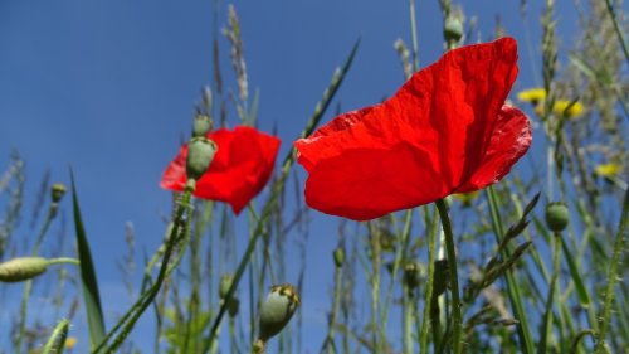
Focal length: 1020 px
I'm about to grab the green seed pod at [277, 310]. How wide is it? -> I'd put it at 1.0 centimeters.
I'd like to know the distance between the green stem at [279, 187] and the red poppy flower at [420, 139]. -> Estimated: 11.8 centimeters.
The length of the green seed pod at [277, 310] is what? -> It comes to about 1.9 centimeters.
I'd like the distance from the camera to the green stem at [279, 187]. -> Around 39.9 centimeters.
Quick check: how far is the green seed pod at [277, 310] from the green leaf at [87, 276]? -> 8.3 centimeters or so.
